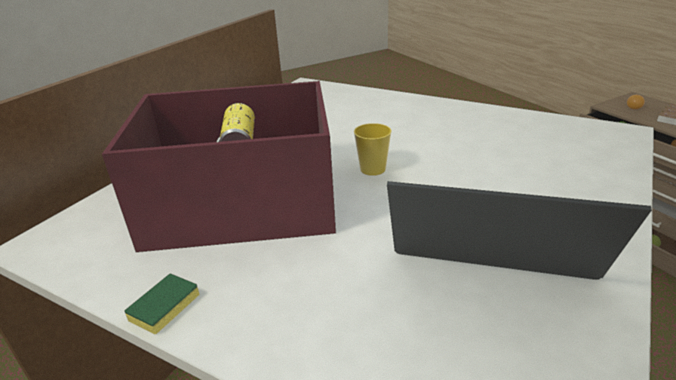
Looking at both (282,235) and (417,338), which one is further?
(282,235)

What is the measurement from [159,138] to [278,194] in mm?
407

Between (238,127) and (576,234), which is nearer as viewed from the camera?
(576,234)

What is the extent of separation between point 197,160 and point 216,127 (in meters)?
0.297

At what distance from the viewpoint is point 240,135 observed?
973 millimetres

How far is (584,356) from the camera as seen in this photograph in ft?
2.275

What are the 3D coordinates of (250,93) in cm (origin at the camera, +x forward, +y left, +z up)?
(110.2, 20.2, 22.1)

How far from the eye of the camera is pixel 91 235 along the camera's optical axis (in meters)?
1.007

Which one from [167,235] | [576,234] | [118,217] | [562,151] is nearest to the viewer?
[576,234]

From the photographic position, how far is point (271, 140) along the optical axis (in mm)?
852

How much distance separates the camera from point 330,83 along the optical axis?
175.3 cm

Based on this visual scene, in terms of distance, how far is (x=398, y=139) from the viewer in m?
1.331

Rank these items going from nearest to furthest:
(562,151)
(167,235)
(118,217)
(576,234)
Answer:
1. (576,234)
2. (167,235)
3. (118,217)
4. (562,151)

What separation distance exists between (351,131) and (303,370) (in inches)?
32.32

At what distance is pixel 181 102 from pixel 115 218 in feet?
0.979

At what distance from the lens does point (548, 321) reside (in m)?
0.752

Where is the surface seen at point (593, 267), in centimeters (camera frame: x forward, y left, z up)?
(79.3, -42.3, -12.8)

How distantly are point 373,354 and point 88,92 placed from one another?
0.956 m

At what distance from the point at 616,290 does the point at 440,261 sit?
29.2 cm

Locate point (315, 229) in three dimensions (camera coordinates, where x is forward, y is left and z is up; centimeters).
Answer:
(96.2, 4.5, -8.0)

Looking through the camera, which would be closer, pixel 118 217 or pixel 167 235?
pixel 167 235

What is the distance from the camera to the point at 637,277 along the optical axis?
82.6cm

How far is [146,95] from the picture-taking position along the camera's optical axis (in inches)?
42.62
